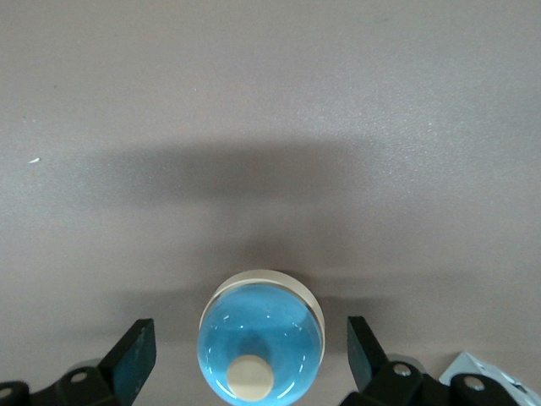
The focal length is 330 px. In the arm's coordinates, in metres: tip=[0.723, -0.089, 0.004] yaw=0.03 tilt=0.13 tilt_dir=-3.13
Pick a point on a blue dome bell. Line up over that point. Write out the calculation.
Blue dome bell: at (260, 347)
Where the gripper would land: (250, 323)
Gap right in the image: about 0.010 m
Gap up in the image: about 0.007 m (as if seen from straight overhead; perspective puts the point's pixel below the landing spot)
Image right, in the arm's axes = (cos(yaw), sin(yaw)) = (cos(0.03), sin(0.03)) = (1.000, 0.030)
Image up, in the arm's axes = (-sin(yaw), cos(yaw)) = (-0.030, 1.000)
Move = gap right * image right + gap up * image up = 0.010 * (1.000, 0.030) + 0.007 * (-0.030, 1.000) = (0.010, 0.007) m
New position = tip + move = (0.723, -0.089) + (0.010, 0.007) = (0.733, -0.082) m
Length of the move = sqrt(0.010^2 + 0.007^2) = 0.012 m
Lined up to begin with (within 0.02 m)? 0.012 < 0.02, so yes
